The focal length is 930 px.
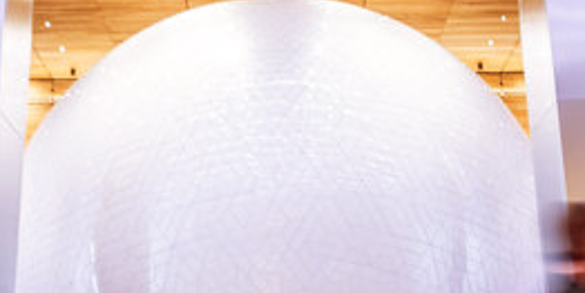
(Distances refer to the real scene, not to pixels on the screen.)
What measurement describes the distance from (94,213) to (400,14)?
407 inches

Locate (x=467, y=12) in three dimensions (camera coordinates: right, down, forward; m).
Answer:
(3.30, -2.53, 17.71)

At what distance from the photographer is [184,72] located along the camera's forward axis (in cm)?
899

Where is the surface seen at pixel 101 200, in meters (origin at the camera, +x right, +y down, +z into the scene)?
(-1.78, 0.50, 8.60)

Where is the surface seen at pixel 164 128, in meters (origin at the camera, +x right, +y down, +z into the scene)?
(-1.20, -0.16, 8.61)

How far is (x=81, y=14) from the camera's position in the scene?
17.3 metres

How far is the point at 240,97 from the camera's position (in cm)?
863

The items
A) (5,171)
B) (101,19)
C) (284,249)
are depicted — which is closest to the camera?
(5,171)

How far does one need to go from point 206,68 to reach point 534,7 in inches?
136

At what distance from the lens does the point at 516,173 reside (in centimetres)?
932

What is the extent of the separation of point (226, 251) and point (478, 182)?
98.3 inches

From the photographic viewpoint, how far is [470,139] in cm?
901

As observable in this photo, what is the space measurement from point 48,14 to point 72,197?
9.24 m

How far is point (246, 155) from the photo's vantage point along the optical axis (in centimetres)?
828

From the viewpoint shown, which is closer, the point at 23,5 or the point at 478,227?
the point at 23,5

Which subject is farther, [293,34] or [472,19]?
[472,19]

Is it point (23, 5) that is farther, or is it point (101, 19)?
point (101, 19)

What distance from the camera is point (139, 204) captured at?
8.31 meters

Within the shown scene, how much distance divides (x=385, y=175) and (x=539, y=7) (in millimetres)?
2334

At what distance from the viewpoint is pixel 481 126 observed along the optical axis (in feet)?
30.6

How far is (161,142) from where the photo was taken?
28.0ft

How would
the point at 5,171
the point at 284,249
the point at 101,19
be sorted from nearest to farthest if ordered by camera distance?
the point at 5,171, the point at 284,249, the point at 101,19

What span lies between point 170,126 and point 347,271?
7.04 ft
